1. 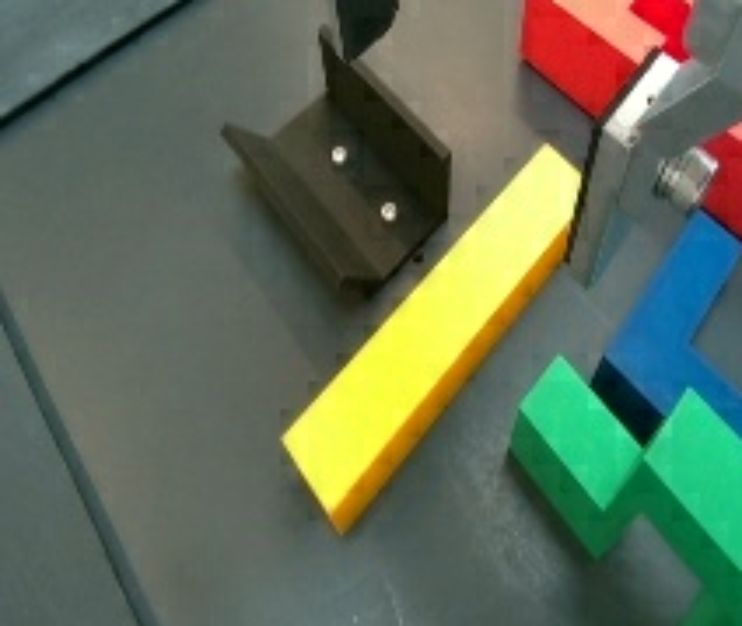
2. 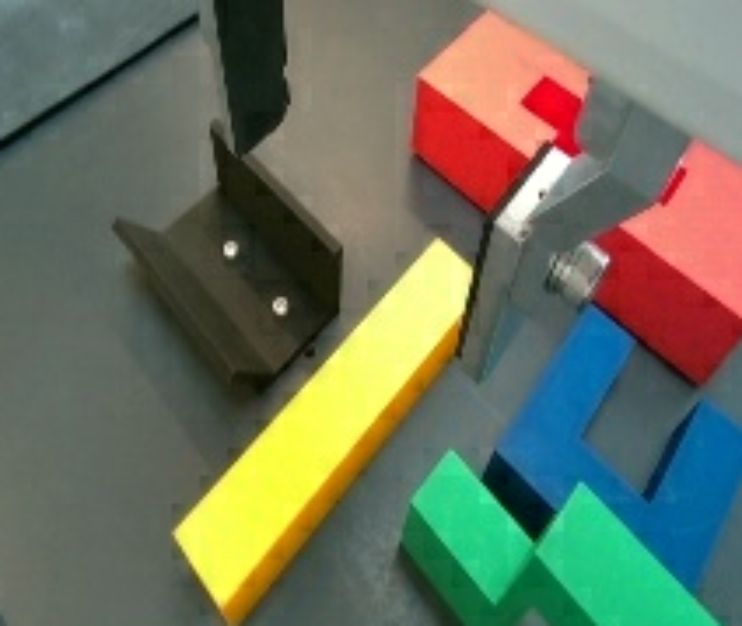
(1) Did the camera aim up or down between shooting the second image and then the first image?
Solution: Down.
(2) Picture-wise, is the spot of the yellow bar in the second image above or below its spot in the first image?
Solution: Below.
